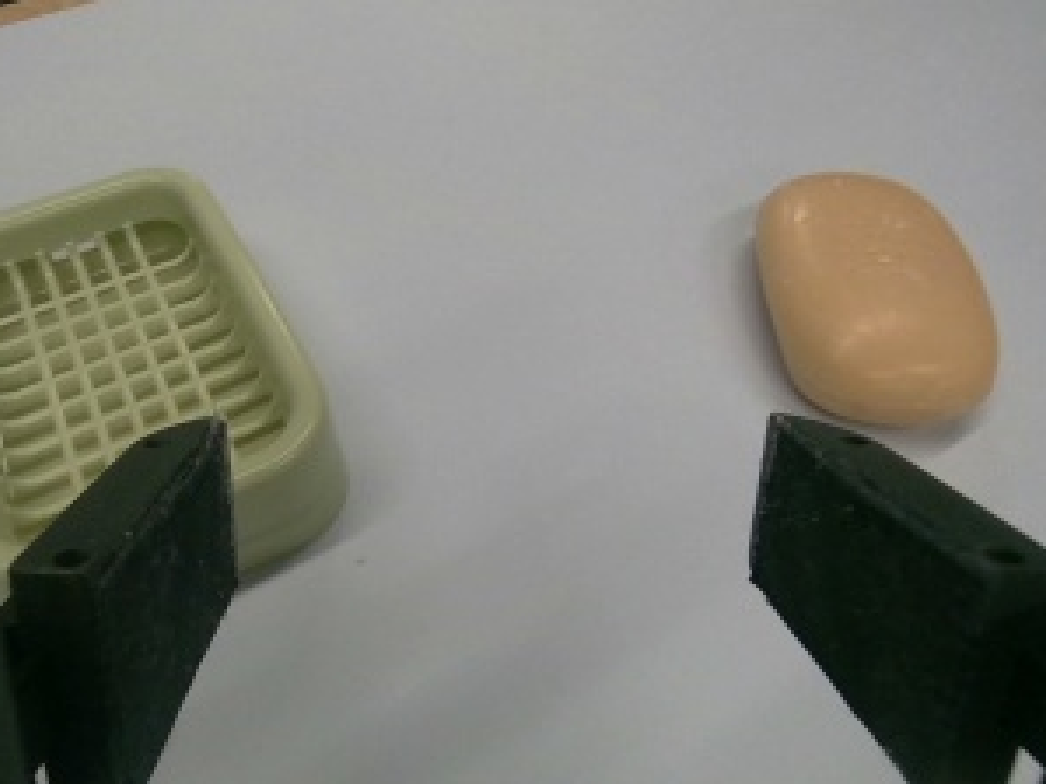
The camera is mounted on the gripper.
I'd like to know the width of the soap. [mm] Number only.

58

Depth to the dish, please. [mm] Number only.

197

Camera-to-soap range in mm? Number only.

199

